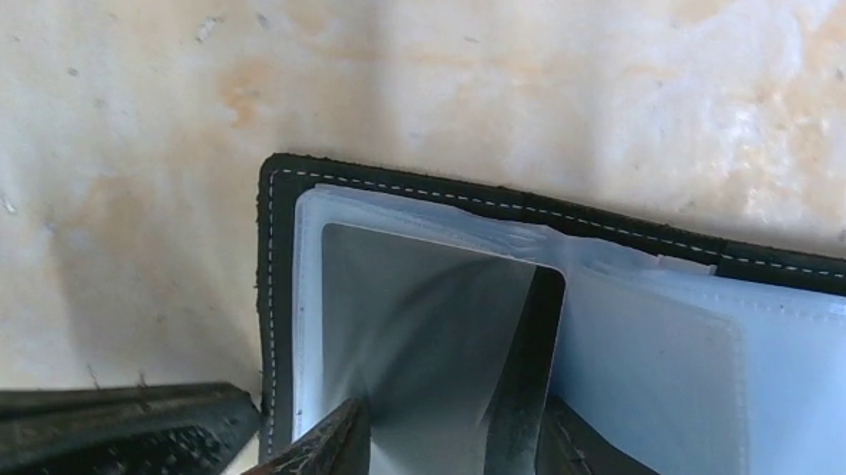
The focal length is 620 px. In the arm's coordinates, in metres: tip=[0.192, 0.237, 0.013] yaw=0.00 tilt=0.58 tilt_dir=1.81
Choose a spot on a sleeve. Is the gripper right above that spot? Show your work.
Sleeve: at (428, 338)
Going straight down, the gripper lands at: (453, 405)
Error right in the picture ≈ -0.005 m
Error up in the picture ≈ 0.018 m
Picture right, in the arm's axes = (cos(yaw), sin(yaw)) = (cos(0.00), sin(0.00)) = (1.000, 0.000)
Picture up, in the arm's axes = (-sin(yaw), cos(yaw)) = (0.000, 1.000)
Move = error right × picture right + error up × picture up = -0.005 × (1.000, 0.000) + 0.018 × (0.000, 1.000) = (-0.005, 0.018) m
Goal = tip + move = (0.192, 0.237) + (-0.005, 0.018) = (0.187, 0.255) m
Length of the move = √((-0.005)² + 0.018²) = 0.019 m
Lined up (within 0.02 m)? 0.019 < 0.02, so yes
